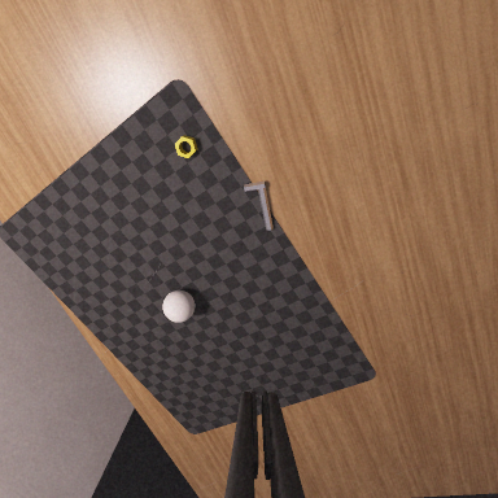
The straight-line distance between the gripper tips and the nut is 28 cm.
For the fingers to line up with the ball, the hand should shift 8 cm left.
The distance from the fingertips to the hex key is 26 cm.
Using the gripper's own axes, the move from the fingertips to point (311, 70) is 5 cm right, 11 cm up and 26 cm forward.
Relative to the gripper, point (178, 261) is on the left.
